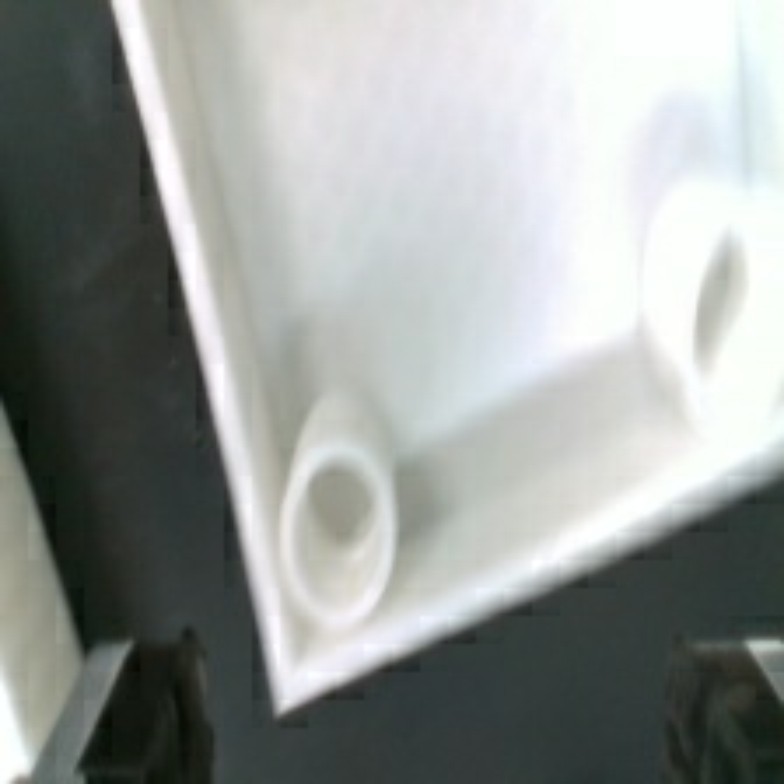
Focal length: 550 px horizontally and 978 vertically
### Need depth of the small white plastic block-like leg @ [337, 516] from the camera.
Around 17.9 centimeters.

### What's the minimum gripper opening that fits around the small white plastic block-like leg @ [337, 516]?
3.1 centimeters, roughly.

